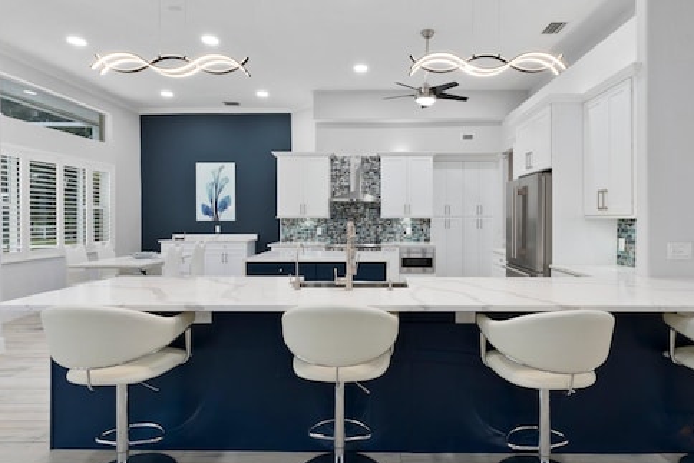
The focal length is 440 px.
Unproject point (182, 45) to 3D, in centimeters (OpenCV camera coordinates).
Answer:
(-179, -205, 500)

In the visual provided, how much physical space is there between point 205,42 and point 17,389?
3.63 m

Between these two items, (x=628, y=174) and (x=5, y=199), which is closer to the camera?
(x=628, y=174)

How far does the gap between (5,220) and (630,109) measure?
6.49 metres

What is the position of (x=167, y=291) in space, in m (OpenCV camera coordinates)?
(-0.88, 0.30, 2.27)

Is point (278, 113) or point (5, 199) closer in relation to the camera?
point (5, 199)

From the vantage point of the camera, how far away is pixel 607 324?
1616 millimetres

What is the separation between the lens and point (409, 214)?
6.66 metres

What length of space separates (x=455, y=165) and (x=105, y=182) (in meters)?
5.44

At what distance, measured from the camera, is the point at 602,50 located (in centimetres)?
389

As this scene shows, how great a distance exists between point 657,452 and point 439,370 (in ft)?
3.94

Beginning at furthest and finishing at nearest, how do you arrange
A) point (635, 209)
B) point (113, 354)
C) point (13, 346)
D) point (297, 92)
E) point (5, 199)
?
point (297, 92), point (5, 199), point (13, 346), point (635, 209), point (113, 354)

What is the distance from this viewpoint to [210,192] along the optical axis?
786 centimetres

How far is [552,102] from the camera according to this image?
391 centimetres

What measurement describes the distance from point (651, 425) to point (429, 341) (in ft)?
4.02

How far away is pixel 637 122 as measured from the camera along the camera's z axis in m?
2.71

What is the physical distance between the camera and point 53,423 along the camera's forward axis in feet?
8.07

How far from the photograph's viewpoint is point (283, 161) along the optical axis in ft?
22.5

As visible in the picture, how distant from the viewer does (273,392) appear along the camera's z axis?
2342 mm

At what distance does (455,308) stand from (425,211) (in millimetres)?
4906

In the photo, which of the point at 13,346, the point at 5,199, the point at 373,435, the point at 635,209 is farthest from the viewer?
the point at 5,199

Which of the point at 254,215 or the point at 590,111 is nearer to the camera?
the point at 590,111

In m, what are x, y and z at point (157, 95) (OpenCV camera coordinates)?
(-2.90, -2.10, 7.05)
